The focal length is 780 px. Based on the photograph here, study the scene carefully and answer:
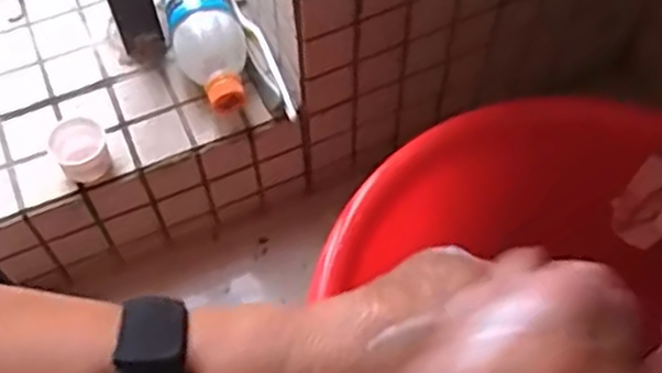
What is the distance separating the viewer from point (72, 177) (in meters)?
0.649

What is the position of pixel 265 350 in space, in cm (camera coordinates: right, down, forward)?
(-2.3, 5.7, 27.2)

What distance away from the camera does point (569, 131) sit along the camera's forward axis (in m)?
0.503

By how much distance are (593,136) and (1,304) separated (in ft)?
1.239

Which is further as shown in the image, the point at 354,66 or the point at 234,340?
the point at 354,66

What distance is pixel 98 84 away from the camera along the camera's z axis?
0.714 meters

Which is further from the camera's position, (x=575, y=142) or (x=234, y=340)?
(x=575, y=142)

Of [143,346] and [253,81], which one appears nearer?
[143,346]

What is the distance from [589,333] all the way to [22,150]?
55.5 centimetres

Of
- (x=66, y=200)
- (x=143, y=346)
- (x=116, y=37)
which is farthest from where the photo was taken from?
(x=116, y=37)

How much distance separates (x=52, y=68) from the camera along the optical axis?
727 millimetres

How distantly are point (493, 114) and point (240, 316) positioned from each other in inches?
10.64

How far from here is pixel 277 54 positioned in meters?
0.725

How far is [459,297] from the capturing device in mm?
279

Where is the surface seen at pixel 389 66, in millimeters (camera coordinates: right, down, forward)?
(53, -108, 701)

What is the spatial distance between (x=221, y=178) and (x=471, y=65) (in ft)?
0.861

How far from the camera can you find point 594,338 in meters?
0.256

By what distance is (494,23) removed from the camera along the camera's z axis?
2.351ft

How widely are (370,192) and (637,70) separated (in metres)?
0.517

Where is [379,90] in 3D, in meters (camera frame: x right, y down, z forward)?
(0.046, -0.090, 0.729)

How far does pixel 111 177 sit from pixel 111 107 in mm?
77

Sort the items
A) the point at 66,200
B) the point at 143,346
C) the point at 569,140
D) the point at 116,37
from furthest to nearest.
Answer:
1. the point at 116,37
2. the point at 66,200
3. the point at 569,140
4. the point at 143,346

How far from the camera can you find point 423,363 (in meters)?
0.266
